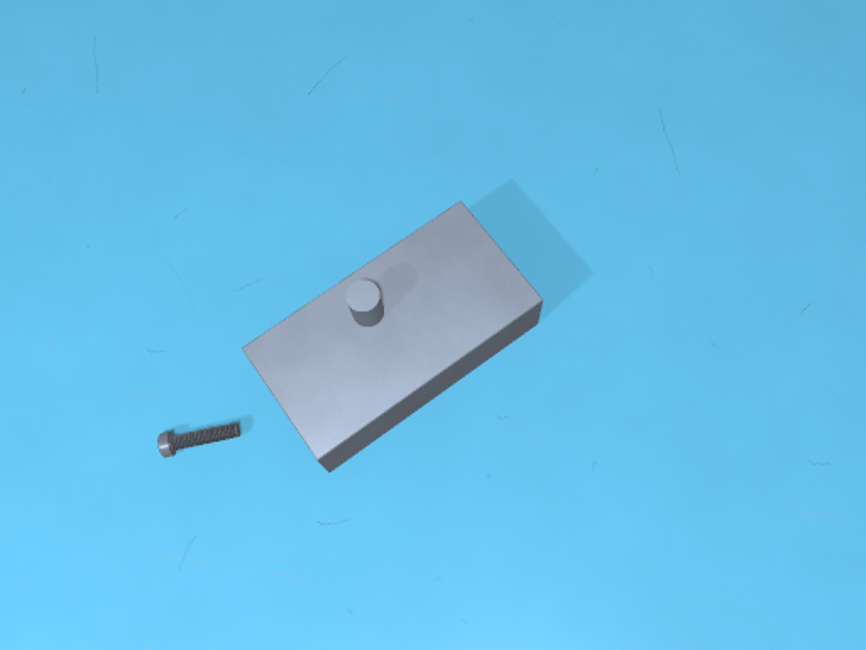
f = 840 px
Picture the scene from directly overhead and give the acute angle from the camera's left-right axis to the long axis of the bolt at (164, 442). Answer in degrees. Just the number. 12
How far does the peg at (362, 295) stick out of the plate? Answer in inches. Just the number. 0.8
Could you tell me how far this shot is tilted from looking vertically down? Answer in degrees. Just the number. 19
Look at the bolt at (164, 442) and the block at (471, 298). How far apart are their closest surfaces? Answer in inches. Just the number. 0.9
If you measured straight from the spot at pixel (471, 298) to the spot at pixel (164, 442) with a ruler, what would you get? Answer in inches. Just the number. 6.6
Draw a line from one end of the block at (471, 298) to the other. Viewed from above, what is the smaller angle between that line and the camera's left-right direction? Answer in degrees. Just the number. 36
